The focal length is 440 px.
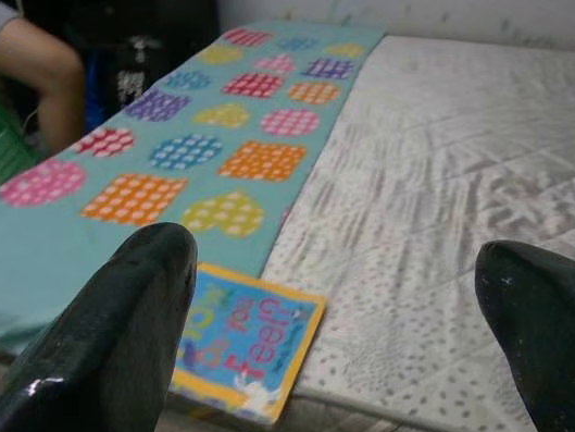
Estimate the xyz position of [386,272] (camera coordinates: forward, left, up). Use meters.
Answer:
(0.563, -0.128, -0.073)

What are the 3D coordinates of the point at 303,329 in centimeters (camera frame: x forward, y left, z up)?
(48.6, -1.8, -12.6)

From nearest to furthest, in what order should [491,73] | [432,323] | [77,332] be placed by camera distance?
[77,332]
[432,323]
[491,73]

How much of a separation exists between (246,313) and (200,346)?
0.207 feet

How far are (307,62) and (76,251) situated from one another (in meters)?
0.836

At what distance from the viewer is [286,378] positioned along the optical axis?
43.8 centimetres

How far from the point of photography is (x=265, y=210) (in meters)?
0.684

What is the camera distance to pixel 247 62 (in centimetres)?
121.3

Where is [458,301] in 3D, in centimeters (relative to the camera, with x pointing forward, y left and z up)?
(51.9, -20.6, -10.4)

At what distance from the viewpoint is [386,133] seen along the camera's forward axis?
879 millimetres

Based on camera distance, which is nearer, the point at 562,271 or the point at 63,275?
the point at 562,271

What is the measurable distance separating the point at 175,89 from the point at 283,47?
1.302 ft

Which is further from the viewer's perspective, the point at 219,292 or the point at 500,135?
the point at 500,135

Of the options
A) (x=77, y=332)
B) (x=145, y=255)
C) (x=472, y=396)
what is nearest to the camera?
(x=77, y=332)

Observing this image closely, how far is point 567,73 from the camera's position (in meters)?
1.150

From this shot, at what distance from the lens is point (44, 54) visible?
1.059 metres

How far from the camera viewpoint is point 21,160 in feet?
4.014

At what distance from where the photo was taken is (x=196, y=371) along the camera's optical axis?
0.446 metres

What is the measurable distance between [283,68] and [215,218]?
657mm

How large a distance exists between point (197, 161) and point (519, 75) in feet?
2.895

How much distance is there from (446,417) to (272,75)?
93.4 centimetres

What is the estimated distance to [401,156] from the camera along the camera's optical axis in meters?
0.805
